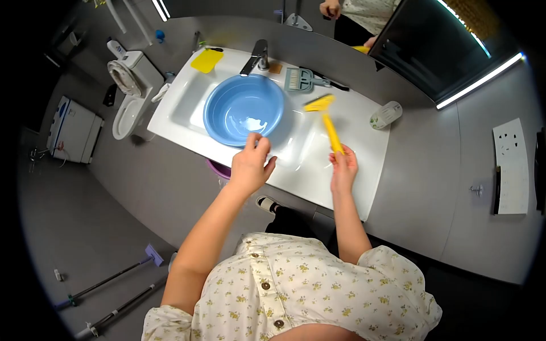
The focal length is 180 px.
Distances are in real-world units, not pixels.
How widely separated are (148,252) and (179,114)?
1.046 m

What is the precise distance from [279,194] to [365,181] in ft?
2.588

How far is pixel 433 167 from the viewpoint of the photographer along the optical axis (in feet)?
1.446

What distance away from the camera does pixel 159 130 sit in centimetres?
59.4

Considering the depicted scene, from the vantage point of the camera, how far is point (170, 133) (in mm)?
602

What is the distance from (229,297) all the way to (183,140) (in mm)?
602

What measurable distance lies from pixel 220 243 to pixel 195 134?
1.566ft

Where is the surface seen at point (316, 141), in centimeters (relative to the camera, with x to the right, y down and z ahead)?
(13.5, -11.9, 67.2)

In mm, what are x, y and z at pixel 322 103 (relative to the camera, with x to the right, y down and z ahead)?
(115, -194, 463)

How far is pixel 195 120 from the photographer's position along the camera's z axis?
76.0cm

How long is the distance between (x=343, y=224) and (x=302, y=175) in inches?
11.45

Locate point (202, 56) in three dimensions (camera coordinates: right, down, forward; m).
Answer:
(-0.378, -0.553, 0.634)

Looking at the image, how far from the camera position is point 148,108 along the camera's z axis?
1.188 meters

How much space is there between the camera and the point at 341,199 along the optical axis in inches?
16.48

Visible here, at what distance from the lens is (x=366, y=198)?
1.996 ft

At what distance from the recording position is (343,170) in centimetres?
42.2

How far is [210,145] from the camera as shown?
0.623 m

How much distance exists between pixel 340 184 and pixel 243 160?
0.800ft
